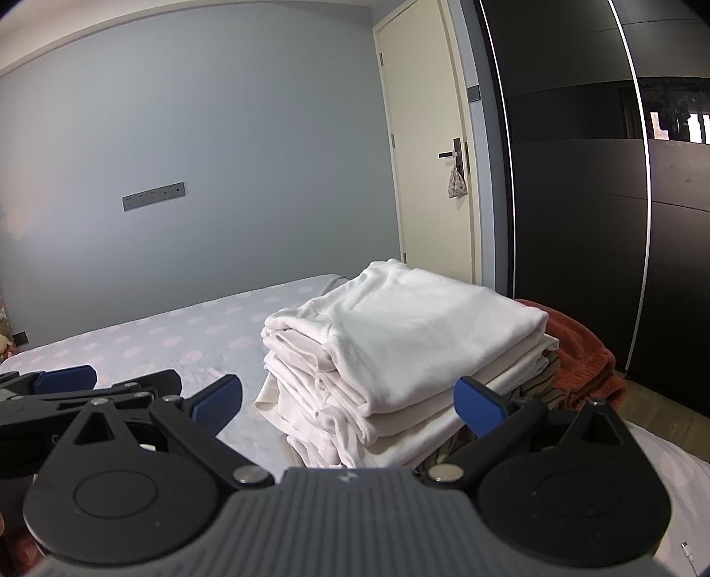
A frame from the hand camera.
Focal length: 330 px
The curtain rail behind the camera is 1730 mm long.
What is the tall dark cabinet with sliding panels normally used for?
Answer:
Storing clothes and belongings
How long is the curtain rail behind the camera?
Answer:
1730 mm
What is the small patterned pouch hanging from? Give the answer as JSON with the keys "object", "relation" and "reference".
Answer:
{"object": "small patterned pouch", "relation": "hanging from", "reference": "door handle"}
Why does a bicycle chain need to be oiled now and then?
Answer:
Oil reduces friction and wear between the chain's moving parts and helps prevent rust.
If I'm looking through this camera, how far away is the rust-orange garment at x=577, y=351, in metres?
Answer:
0.42 metres
Tell me how far it is between the black wardrobe at x=599, y=200 and the rust-orange garment at x=577, y=351. (in metres)
Answer:
1.04 metres
Distance of the black wardrobe at x=599, y=200 from the lens, in metres?
Answer:
1.03 metres
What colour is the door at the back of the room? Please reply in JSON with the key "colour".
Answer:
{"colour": "cream"}
